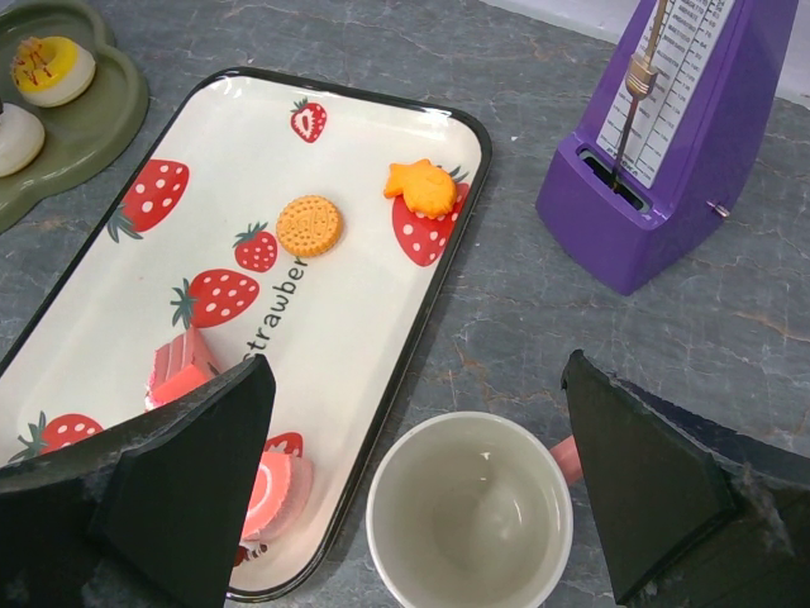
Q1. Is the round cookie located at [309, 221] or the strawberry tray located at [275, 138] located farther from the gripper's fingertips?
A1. the strawberry tray

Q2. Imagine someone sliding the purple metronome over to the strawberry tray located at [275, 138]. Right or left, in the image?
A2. left

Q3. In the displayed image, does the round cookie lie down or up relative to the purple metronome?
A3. down

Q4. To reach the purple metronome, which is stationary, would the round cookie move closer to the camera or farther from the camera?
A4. closer

